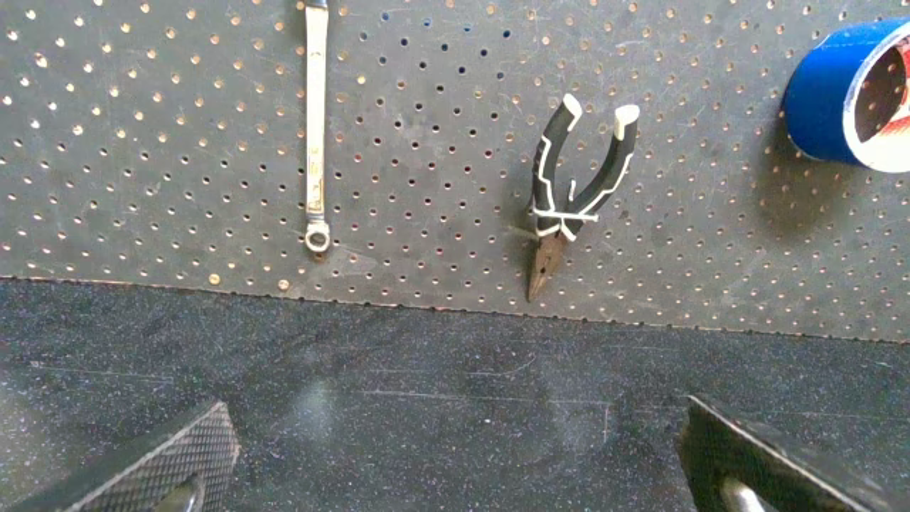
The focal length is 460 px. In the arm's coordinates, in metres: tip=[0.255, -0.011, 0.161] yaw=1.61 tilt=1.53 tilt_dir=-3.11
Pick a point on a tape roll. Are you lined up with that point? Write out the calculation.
Tape roll: at (848, 97)
Going straight down, the gripper lands: below the picture
Gap right in the picture ≈ 0.227 m
Gap up in the picture ≈ 0.240 m
Picture right, in the arm's axes = (cos(yaw), sin(yaw)) = (cos(1.61), sin(1.61)) = (-0.039, 0.999)
Picture up, in the arm's axes = (-sin(yaw), cos(yaw)) = (-0.999, -0.039)
Move = gap right × picture right + gap up × picture up = 0.227 × (-0.039, 0.999) + 0.240 × (-0.999, -0.039) = (-0.249, 0.217) m
Target = tip + move = (0.255, -0.011) + (-0.249, 0.217) = (0.006, 0.206) m
Length of the move = √((-0.249)² + 0.217²) = 0.330 m
Lined up (within 0.02 m)? 0.330 ≥ 0.02, so no
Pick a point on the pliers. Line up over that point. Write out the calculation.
Pliers: at (560, 222)
Going straight down, the gripper lands: below the picture
Gap right in the picture ≈ 0.073 m
Gap up in the picture ≈ 0.223 m
Picture right, in the arm's axes = (cos(yaw), sin(yaw)) = (cos(1.61), sin(1.61)) = (-0.039, 0.999)
Picture up, in the arm's axes = (-sin(yaw), cos(yaw)) = (-0.999, -0.039)
Move = gap right × picture right + gap up × picture up = 0.073 × (-0.039, 0.999) + 0.223 × (-0.999, -0.039) = (-0.226, 0.064) m
Target = tip + move = (0.255, -0.011) + (-0.226, 0.064) = (0.029, 0.053) m
Length of the move = √((-0.226)² + 0.064²) = 0.235 m
Lined up already (within 0.02 m)? 0.235 ≥ 0.02, so no
